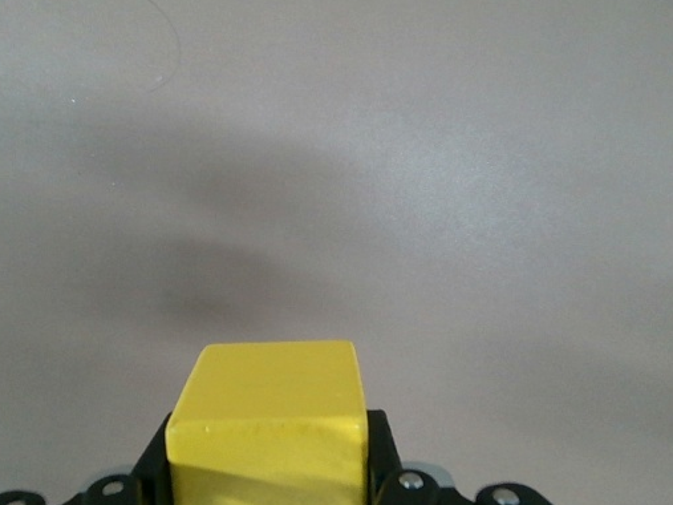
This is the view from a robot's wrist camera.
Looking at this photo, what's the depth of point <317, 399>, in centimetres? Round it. approx. 13 cm
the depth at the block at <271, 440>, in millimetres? approx. 123 mm
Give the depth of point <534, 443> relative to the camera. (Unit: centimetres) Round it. approx. 35 cm
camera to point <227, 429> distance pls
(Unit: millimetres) approx. 122 mm
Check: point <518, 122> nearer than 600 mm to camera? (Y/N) Y
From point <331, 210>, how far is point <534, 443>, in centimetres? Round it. approx. 21 cm
